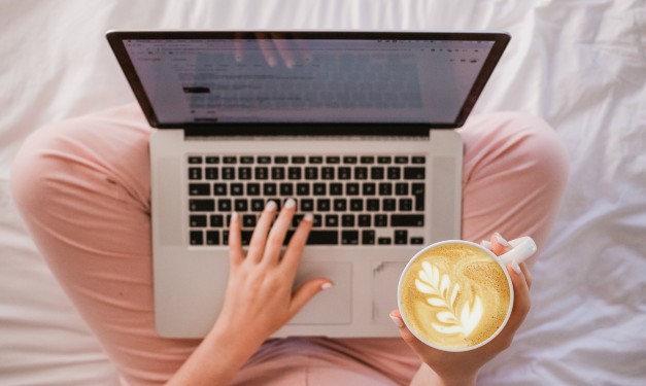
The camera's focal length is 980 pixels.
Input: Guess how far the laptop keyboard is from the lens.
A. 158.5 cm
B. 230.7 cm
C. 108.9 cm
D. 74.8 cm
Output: C. 108.9 cm
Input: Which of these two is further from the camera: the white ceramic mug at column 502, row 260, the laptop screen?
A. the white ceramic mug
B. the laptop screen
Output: B. the laptop screen
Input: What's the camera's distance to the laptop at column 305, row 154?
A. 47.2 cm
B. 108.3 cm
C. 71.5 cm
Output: B. 108.3 cm
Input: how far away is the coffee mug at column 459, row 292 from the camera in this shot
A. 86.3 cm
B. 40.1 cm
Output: A. 86.3 cm
